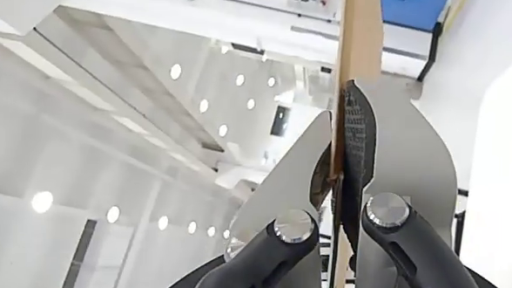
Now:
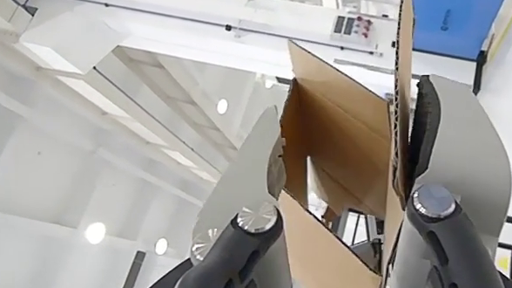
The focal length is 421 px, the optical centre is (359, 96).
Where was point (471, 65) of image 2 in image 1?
[427, 36]
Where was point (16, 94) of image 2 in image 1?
out of view
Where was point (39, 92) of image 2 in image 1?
out of view
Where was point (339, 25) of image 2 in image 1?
out of view
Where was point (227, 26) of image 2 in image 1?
out of view
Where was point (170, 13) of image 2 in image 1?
out of view
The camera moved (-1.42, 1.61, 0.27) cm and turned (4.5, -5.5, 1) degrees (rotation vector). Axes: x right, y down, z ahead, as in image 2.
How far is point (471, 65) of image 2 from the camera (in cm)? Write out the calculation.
In image 1: (427, 36)
Lens distortion: small
With the camera's turn undone = (427, 36) rotated by (-4.5, 5.5, -1) degrees = (468, 67)
Shift in x = 468 − 471 = -3 px, too small to triangulate
Estimated depth ≈ 410.7 cm
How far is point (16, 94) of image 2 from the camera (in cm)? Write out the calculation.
In image 1: out of view, so can't triangulate
Estimated depth ≈ 328.6 cm
